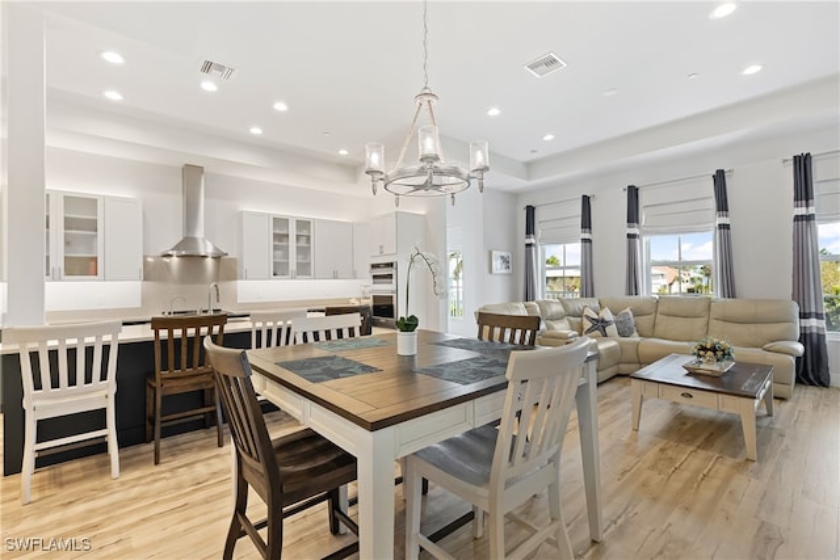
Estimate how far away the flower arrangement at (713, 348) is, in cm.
326.4
